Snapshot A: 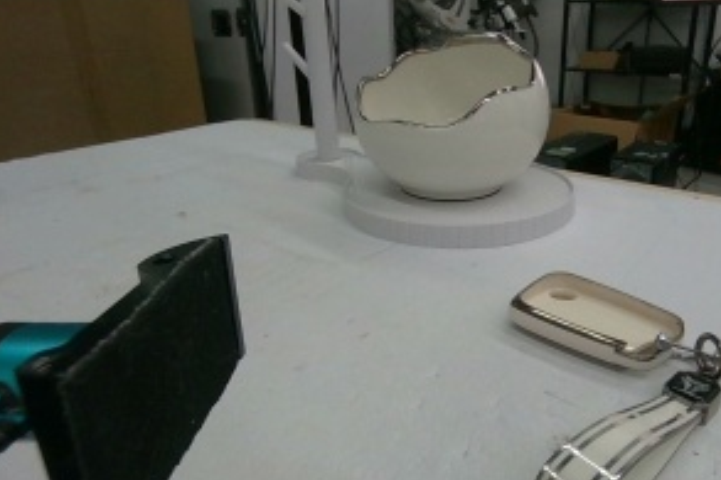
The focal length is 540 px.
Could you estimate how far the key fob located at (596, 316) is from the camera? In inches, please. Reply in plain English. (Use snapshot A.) The depth at the key fob located at (596, 316) is 9.0 in.
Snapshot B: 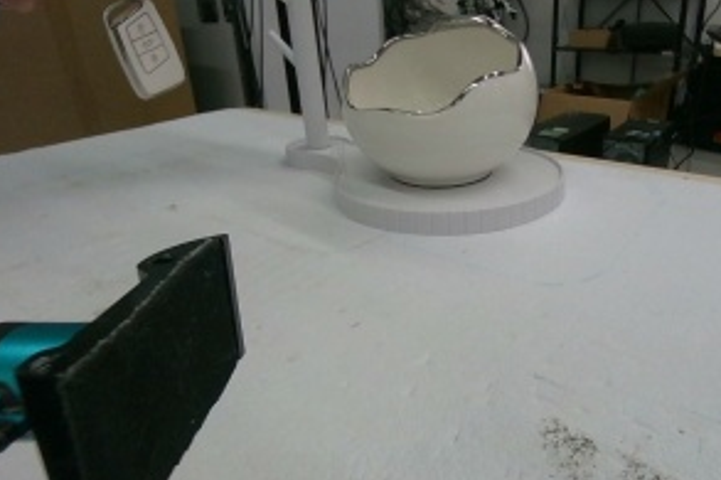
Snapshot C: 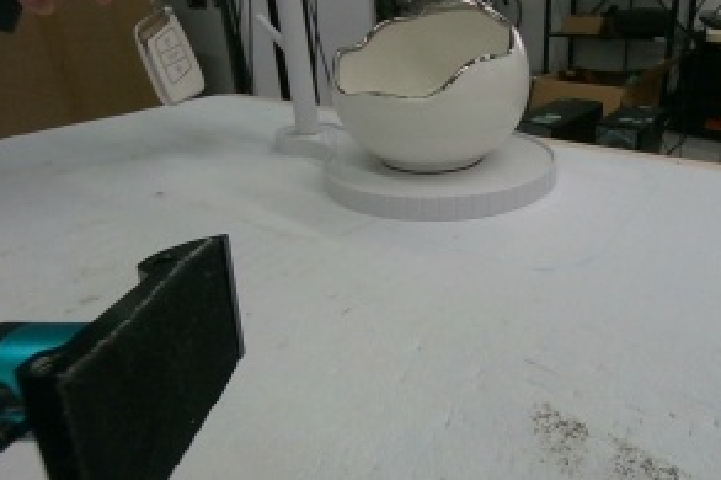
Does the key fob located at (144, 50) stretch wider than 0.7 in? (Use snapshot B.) Yes.
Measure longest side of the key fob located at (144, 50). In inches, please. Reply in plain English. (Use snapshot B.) The maximum extent of the key fob located at (144, 50) is roughly 2.3 in.
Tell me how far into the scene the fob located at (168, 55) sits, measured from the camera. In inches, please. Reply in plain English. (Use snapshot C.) The camera is separated from the fob located at (168, 55) by 15.4 in.
